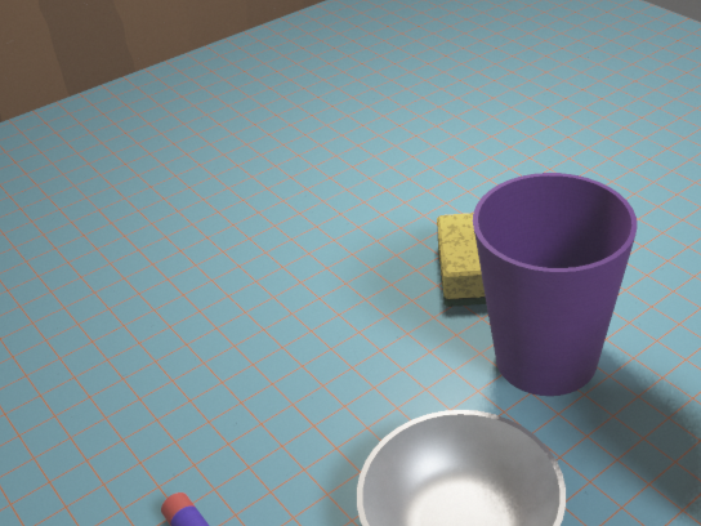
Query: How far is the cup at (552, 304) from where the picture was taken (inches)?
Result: Looks like 19.6 inches.
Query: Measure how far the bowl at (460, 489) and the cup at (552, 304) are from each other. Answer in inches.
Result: The distance is about 4.4 inches.
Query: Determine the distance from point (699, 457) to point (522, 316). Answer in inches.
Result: Straight line: 5.0 inches.
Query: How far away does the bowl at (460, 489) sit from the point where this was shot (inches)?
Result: Roughly 20.0 inches.
